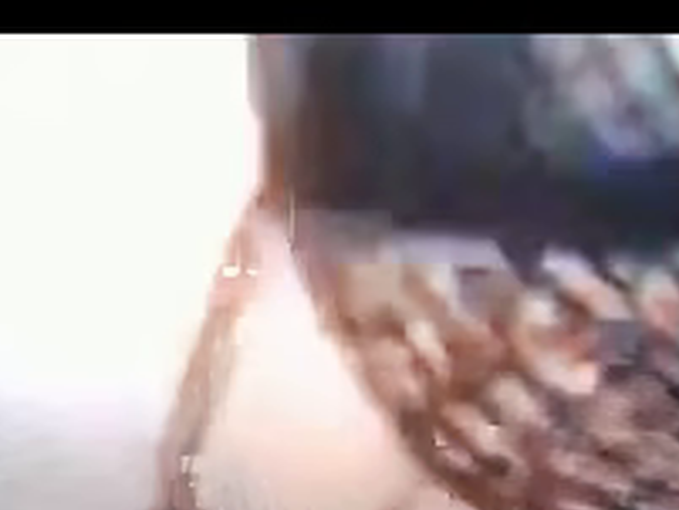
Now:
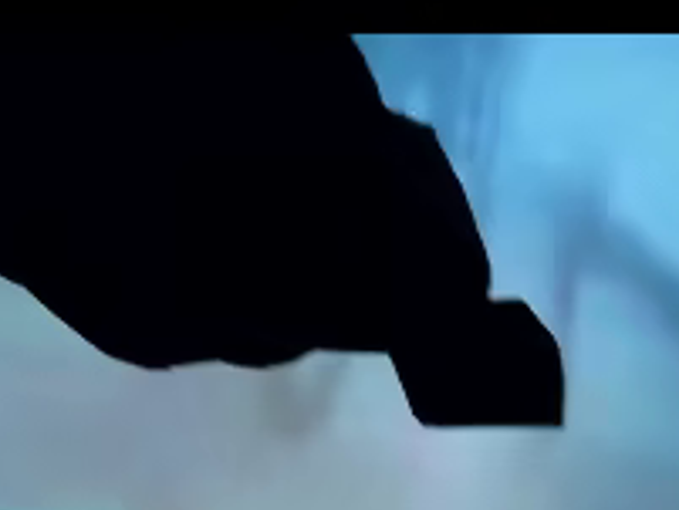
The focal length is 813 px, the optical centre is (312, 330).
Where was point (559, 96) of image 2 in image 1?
out of view
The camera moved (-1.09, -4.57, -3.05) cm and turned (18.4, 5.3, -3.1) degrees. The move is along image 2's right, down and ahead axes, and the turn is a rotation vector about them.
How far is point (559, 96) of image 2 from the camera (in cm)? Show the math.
In image 1: out of view, so can't triangulate
Depth by eye ≈ 28.0 cm
